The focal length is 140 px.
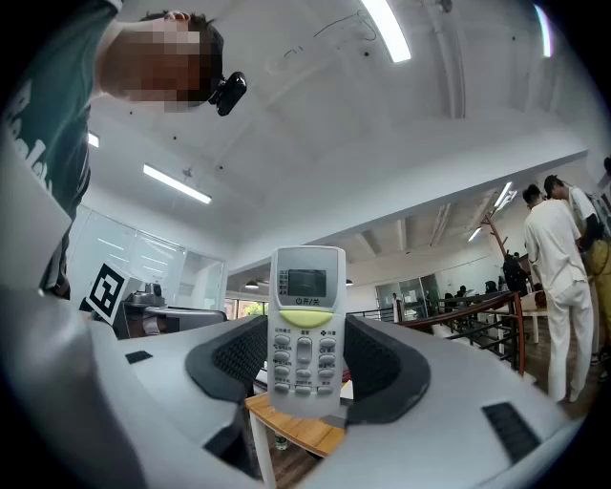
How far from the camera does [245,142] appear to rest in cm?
216.9

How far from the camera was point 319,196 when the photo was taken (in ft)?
7.630

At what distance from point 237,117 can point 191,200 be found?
2.178m

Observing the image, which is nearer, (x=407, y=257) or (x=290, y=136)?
(x=290, y=136)

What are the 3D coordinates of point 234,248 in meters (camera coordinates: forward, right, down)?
(3.568, -1.864, 0.105)

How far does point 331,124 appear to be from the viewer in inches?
77.82

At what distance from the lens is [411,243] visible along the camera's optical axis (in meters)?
5.348

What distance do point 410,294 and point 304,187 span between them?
6499 millimetres

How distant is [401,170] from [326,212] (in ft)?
3.940

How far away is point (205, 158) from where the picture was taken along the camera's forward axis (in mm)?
2244

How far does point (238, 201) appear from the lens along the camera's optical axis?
10.750ft

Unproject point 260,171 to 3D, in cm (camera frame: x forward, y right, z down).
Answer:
(275.3, -94.3, -153.2)

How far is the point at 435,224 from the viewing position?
3.988m

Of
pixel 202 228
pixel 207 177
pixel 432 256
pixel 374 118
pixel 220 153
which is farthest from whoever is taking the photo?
pixel 432 256

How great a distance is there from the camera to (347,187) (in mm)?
2043

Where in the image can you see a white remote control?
(306, 286)

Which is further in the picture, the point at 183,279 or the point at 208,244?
the point at 208,244

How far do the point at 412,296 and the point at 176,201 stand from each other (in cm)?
900.9
